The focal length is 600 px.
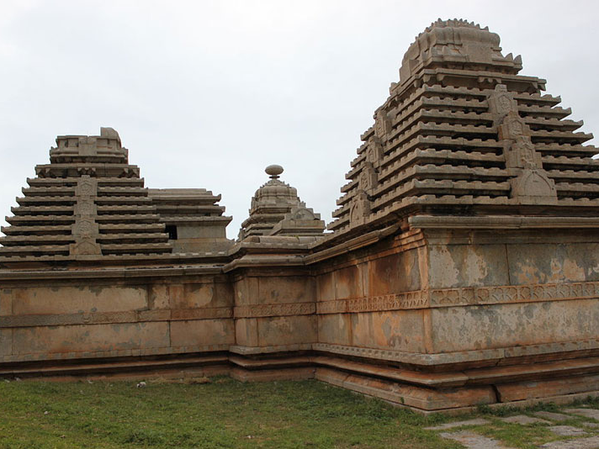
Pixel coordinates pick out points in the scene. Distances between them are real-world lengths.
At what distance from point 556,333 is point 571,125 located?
4437 mm

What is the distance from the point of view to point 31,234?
15.9 metres

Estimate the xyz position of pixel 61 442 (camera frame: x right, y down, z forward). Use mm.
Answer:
(-3035, 2789, 7684)

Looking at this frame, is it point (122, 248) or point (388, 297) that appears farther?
point (122, 248)

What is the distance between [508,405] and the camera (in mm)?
9248

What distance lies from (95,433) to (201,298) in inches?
288

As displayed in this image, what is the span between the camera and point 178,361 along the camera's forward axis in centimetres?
1521

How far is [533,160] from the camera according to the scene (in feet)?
35.5

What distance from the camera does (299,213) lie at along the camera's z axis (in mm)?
19111

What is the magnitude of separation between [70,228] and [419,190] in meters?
10.1

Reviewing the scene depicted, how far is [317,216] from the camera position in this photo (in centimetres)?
2040

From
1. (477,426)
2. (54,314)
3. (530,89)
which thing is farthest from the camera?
(54,314)

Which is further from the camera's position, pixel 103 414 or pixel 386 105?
pixel 386 105

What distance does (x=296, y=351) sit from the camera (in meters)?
14.2

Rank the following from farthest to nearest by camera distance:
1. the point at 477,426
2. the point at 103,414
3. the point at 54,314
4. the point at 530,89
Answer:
1. the point at 54,314
2. the point at 530,89
3. the point at 103,414
4. the point at 477,426

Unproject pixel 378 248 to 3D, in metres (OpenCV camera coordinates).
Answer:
(1.47, 0.45, 11.15)

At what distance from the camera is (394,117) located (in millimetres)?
12577

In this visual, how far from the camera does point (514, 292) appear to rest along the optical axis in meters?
9.95

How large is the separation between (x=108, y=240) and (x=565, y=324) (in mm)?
11362

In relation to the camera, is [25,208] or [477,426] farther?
[25,208]

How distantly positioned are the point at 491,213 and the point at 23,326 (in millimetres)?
11325

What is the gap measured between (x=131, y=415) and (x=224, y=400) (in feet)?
7.18

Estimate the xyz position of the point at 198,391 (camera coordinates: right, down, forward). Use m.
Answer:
(-2.20, 3.66, 13.15)
